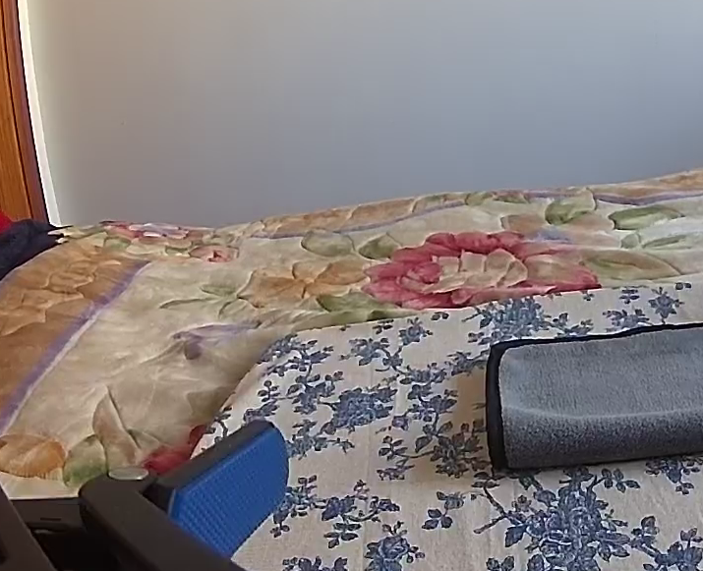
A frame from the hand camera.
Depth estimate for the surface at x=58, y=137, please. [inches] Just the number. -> 76.4
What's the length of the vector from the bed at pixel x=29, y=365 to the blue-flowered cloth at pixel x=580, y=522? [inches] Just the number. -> 21.0
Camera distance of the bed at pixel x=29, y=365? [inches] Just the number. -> 26.1
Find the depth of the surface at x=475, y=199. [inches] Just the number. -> 42.1
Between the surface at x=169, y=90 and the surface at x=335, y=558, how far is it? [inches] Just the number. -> 66.4
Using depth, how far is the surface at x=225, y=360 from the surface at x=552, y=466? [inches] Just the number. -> 14.5
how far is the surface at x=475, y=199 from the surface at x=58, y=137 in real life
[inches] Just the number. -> 54.4
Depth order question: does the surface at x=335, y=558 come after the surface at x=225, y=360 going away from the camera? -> No
